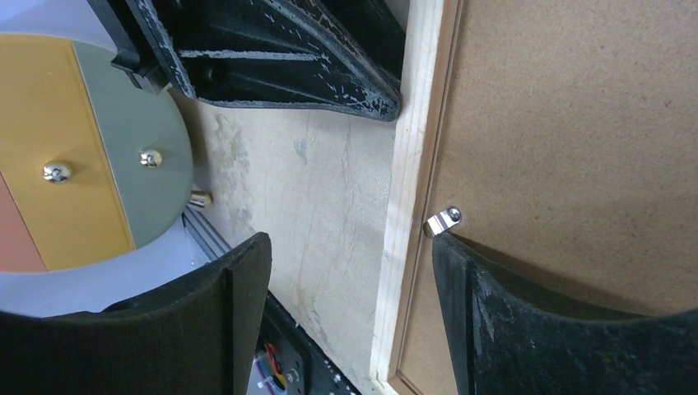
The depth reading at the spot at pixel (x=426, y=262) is 16.1 centimetres.
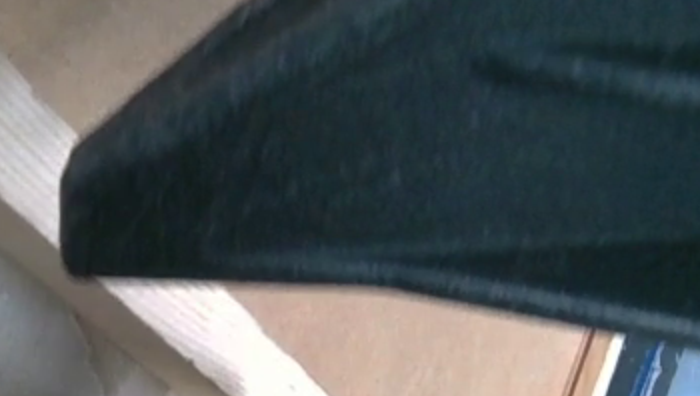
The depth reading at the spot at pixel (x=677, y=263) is 8.5 centimetres.
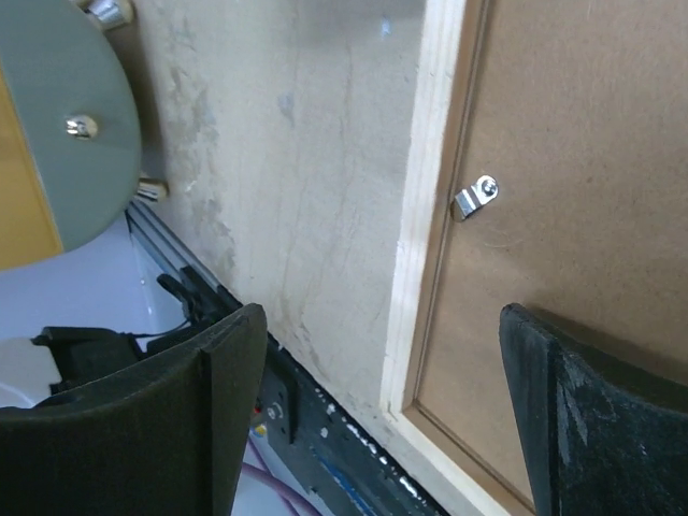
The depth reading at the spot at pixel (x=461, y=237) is 16.3 centimetres.
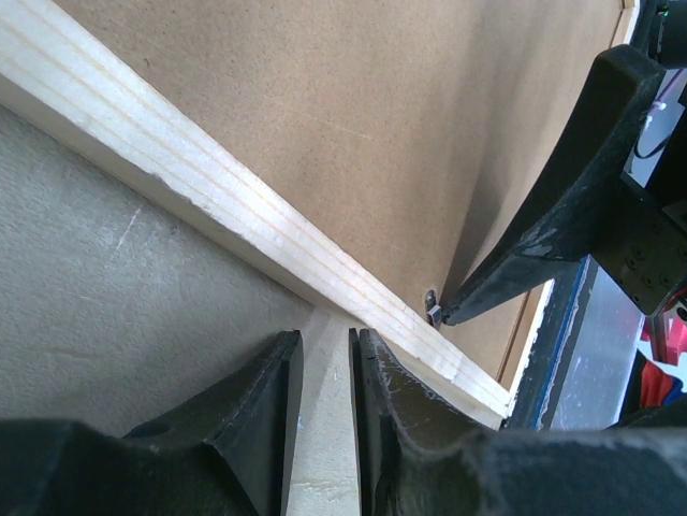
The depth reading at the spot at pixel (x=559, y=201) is 17.2 centimetres.
